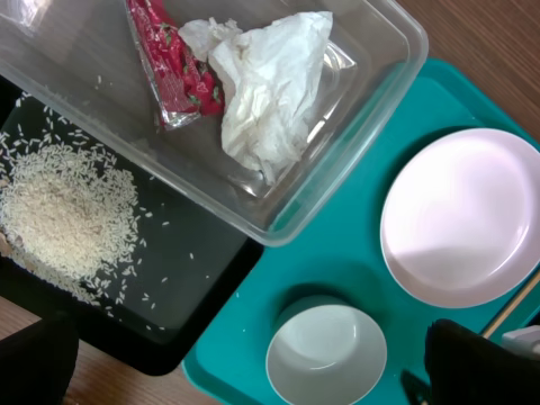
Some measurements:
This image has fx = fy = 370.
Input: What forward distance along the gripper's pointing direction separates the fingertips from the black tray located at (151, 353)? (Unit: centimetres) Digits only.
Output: 20
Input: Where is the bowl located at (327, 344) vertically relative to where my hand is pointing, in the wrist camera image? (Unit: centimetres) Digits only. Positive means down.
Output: 25
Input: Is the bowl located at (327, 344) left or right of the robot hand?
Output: right
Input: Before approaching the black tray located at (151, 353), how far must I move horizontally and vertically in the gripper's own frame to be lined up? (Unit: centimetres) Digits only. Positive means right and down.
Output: [-11, 24]
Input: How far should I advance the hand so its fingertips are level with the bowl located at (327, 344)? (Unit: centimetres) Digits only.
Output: 22
